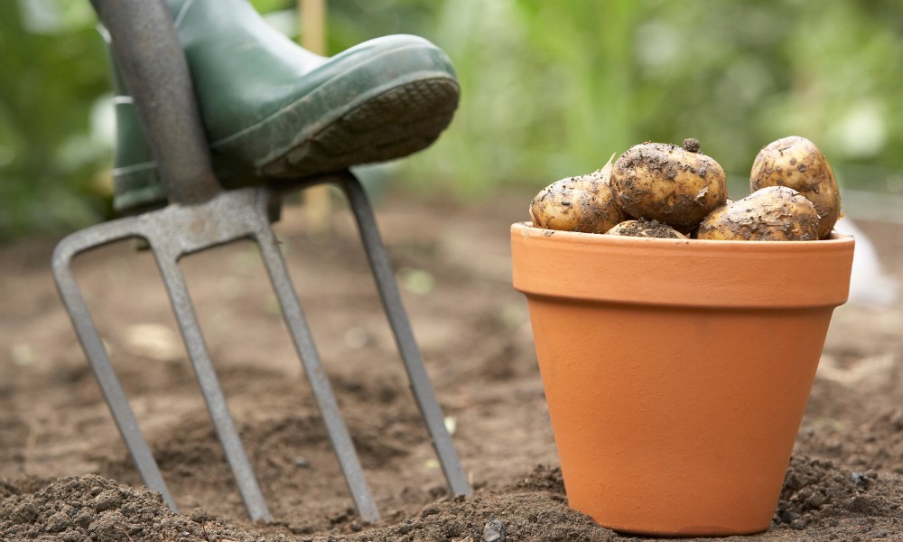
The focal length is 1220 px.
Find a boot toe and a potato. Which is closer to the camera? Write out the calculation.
Boot toe: at (354, 111), depth ≈ 76.6 cm
Potato: at (764, 218), depth ≈ 66.6 cm
Depths: 66.6 < 76.6
Closer: potato
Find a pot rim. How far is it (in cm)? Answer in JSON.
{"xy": [682, 268], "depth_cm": 65.0}
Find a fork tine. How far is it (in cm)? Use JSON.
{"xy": [404, 333], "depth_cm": 86.8}
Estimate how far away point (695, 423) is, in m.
0.68
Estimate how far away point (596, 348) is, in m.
0.68
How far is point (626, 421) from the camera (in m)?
0.69
